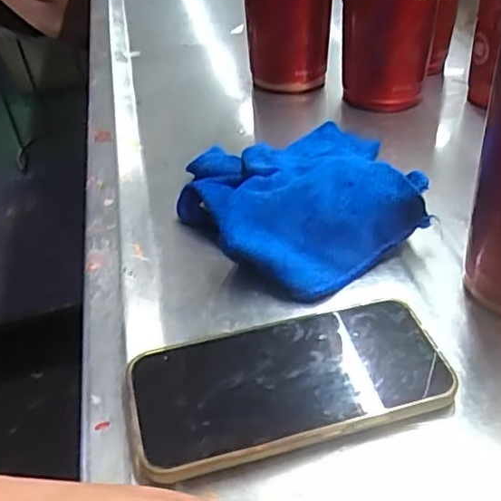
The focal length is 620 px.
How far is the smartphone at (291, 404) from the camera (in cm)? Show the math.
Opposite edges: (129, 429), (435, 344)
Physical size across the line of sight ≈ 16.3 cm
Size in pixels = √((435 - 129)² + (429 - 344)²) = 318 px
Distance = focal length × physical size / size in pixels = 620 × 16.3 / 318 = 31.8 cm
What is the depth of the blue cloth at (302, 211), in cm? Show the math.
Opposite edges: (176, 211), (427, 211)
Physical size across the line of sight ≈ 17.6 cm
Size in pixels = 427 - 176 = 251 px
Distance = focal length × physical size / size in pixels = 620 × 17.6 / 251 = 43.5 cm
